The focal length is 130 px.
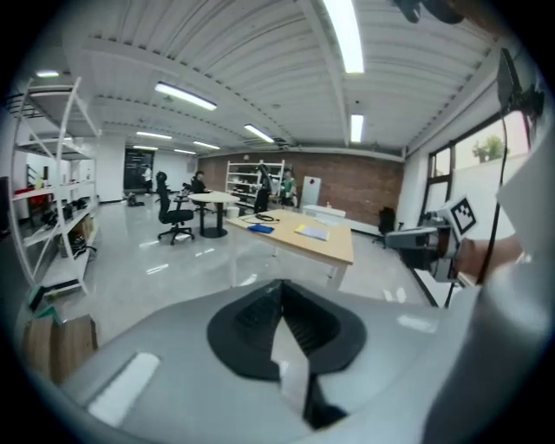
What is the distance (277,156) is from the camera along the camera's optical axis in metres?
5.022

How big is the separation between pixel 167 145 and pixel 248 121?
14.752 feet

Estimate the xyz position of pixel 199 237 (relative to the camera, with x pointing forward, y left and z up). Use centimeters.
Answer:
(218.8, 144.9, -38.5)

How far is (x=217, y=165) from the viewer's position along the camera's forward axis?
6258 millimetres

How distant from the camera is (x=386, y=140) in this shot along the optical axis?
2.648 meters

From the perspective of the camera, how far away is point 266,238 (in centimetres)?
89.2

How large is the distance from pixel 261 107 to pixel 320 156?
2.602m

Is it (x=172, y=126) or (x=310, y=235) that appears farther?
(x=172, y=126)

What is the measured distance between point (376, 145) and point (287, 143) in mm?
2909

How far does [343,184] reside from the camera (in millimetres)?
3981

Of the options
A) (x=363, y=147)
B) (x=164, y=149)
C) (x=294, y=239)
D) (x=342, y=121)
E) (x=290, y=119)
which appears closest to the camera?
(x=294, y=239)

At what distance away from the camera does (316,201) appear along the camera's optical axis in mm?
3899

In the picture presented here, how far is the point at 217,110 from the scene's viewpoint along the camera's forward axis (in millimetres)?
2593

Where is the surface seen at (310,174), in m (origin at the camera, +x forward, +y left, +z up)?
(4.480, -1.157, 1.490)

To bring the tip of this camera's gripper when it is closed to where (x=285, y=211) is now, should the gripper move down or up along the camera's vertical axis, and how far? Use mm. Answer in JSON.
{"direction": "up", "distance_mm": 127}

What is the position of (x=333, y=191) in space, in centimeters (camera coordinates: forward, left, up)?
(416.7, -184.7, 84.8)

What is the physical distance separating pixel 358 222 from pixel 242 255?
3.710 meters

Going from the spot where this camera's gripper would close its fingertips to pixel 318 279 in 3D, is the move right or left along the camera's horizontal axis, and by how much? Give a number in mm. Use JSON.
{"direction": "right", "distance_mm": 516}

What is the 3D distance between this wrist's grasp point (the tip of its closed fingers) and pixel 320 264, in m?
2.033

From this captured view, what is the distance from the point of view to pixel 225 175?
6.124 m

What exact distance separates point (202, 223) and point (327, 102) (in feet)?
11.051

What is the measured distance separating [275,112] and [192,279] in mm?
3601

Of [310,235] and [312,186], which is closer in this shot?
[310,235]

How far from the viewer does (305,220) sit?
1452mm

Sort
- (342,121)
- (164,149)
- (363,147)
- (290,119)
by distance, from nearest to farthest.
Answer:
(342,121) → (290,119) → (363,147) → (164,149)

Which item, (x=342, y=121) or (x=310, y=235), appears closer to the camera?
(x=310, y=235)

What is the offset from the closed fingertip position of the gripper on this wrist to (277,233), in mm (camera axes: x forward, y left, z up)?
(832, 18, -73)
